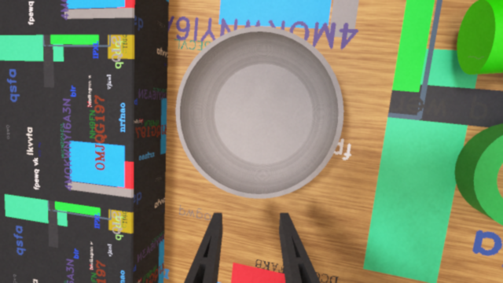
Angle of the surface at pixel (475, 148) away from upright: 0°
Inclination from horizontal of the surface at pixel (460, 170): 90°
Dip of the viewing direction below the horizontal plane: 76°
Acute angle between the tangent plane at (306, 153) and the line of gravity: 43°
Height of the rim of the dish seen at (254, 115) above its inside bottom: 0.8 inches
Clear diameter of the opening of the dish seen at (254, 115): 3.3 inches
